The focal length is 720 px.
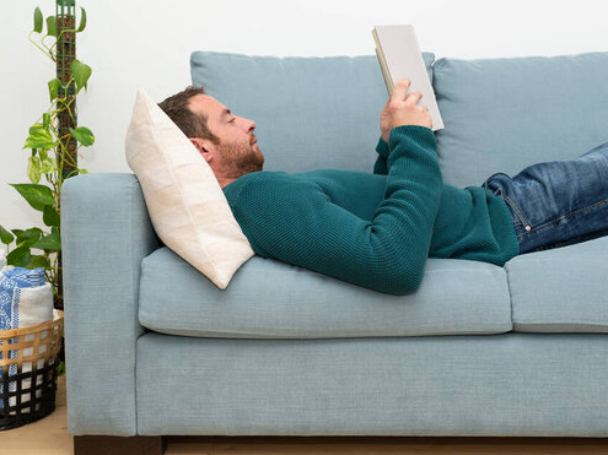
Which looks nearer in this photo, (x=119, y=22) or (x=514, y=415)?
(x=514, y=415)

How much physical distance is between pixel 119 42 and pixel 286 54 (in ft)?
1.98

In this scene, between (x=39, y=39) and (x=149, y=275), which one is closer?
(x=149, y=275)

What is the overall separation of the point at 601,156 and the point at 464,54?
93 cm

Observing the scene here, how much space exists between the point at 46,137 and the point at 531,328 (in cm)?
150

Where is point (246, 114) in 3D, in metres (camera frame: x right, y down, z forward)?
(-0.17, -0.33, 2.06)

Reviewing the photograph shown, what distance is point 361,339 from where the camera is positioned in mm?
1479

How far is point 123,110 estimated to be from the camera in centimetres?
258

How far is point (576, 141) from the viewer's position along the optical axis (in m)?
2.05

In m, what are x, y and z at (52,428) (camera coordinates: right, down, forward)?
(-0.60, 0.48, 1.69)

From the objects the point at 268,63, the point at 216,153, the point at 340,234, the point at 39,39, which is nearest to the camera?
the point at 340,234

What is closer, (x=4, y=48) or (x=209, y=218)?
(x=209, y=218)

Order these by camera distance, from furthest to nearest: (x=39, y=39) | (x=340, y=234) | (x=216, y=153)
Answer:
1. (x=39, y=39)
2. (x=216, y=153)
3. (x=340, y=234)

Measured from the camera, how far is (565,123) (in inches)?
81.2

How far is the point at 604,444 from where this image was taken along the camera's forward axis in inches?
62.6

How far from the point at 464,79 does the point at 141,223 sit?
1122 millimetres

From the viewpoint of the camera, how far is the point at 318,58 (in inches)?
86.0

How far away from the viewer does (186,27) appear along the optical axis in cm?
257

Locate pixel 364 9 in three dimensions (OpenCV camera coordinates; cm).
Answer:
(21, -78, 256)

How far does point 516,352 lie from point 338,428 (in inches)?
15.5

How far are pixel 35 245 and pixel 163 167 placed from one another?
79cm

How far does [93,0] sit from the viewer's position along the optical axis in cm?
256

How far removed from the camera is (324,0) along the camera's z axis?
8.39ft
